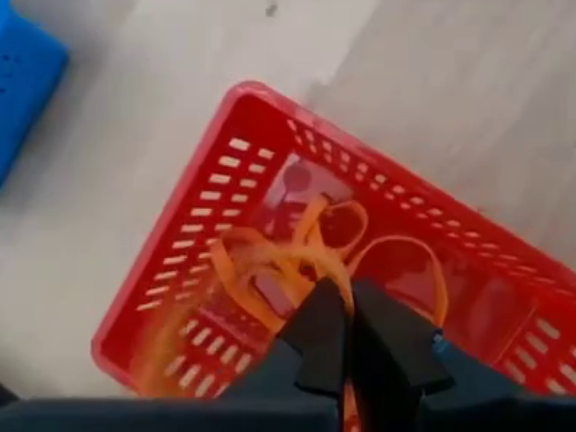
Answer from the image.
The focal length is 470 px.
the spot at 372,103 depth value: 7.7 inches
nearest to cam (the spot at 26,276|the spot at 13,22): The spot at 13,22
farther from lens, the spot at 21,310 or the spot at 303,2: The spot at 21,310
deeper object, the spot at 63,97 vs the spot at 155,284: The spot at 63,97
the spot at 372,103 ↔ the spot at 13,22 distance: 5.4 inches
